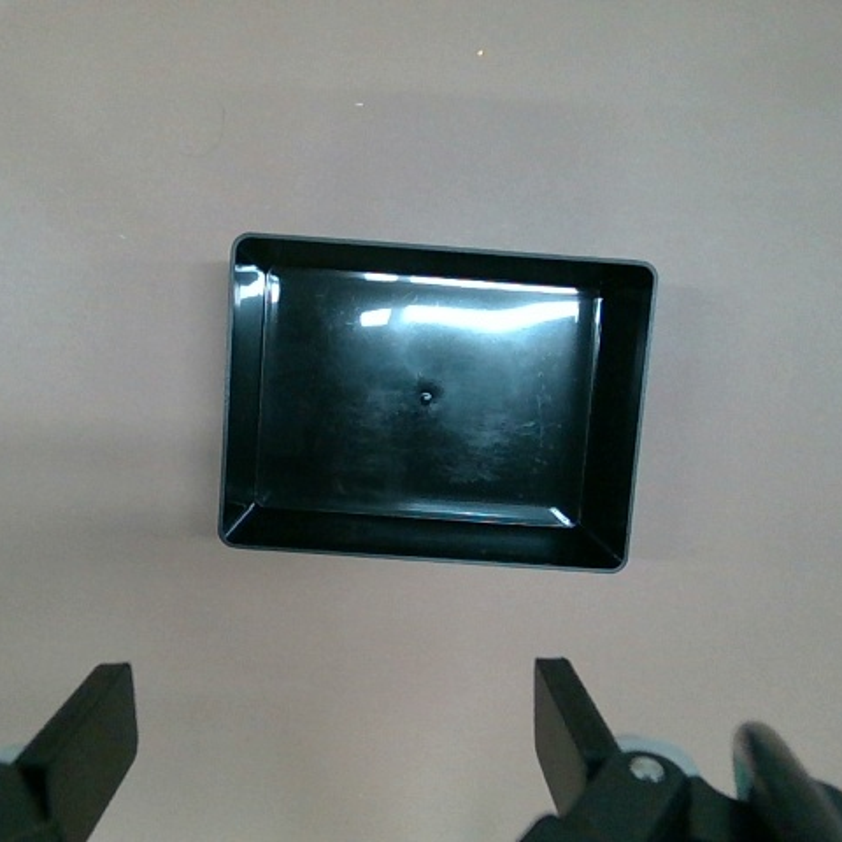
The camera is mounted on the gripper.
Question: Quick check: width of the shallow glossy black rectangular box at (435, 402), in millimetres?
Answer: 337 millimetres

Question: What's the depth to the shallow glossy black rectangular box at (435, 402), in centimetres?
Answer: 61.6 centimetres

